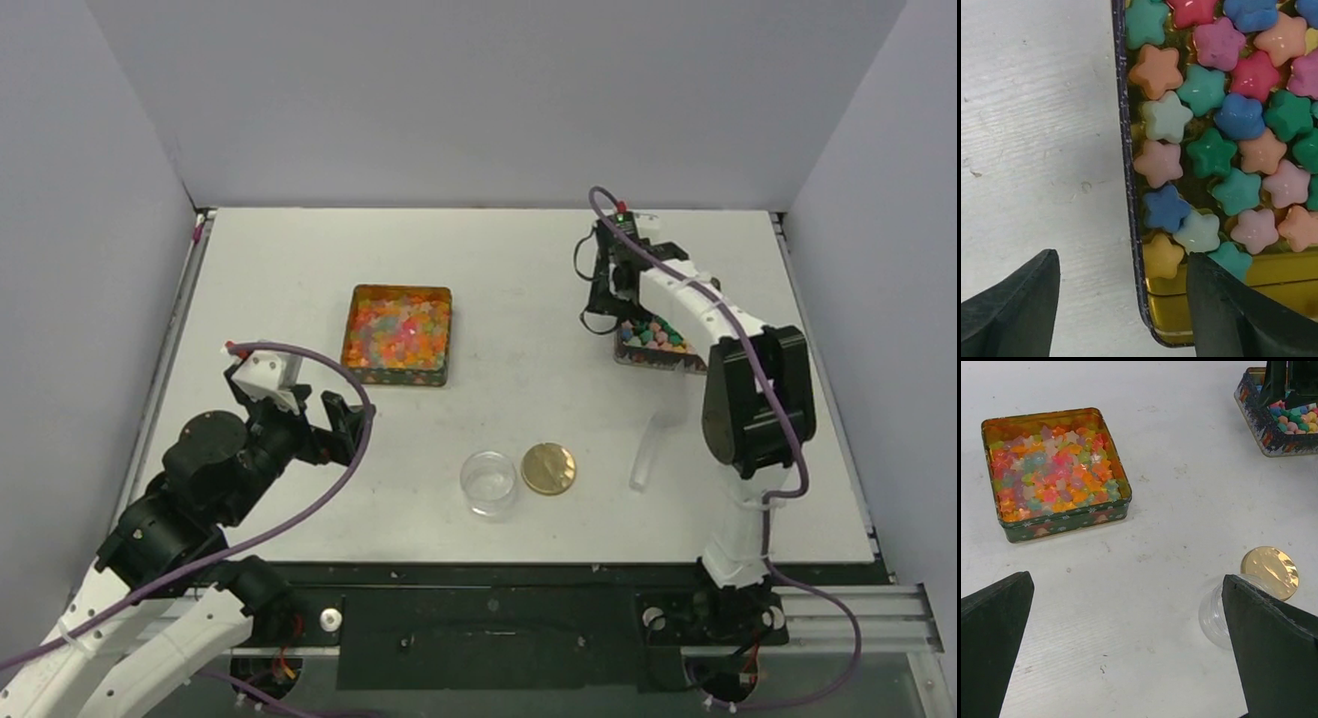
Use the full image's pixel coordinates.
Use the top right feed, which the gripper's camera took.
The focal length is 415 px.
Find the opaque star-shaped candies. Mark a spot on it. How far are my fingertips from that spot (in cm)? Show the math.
Where the fingertips would meet: at (1120, 256), depth ~ 14.9 cm
Opaque star-shaped candies: at (1243, 117), depth ~ 18.8 cm
Ahead = object depth - fingertip depth = 18.8 - 14.9 = 3.9 cm
Right of the fingertips ~ 5.5 cm
Down from the fingertips ~ -5.8 cm
Total distance = sqrt(ahead**2 + right**2 + down**2) = sqrt(3.9**2 + 5.5**2 + (-5.8)**2) = 8.9 cm
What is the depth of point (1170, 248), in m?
0.207
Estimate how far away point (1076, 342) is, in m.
0.234
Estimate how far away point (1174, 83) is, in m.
0.185
